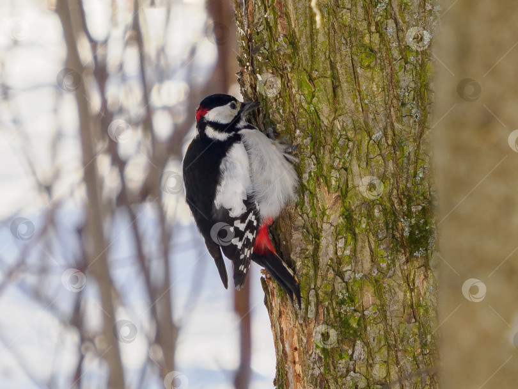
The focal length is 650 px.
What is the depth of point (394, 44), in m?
0.489
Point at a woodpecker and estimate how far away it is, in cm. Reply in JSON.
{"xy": [238, 189], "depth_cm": 60.2}
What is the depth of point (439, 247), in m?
0.483
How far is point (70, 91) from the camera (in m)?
0.779
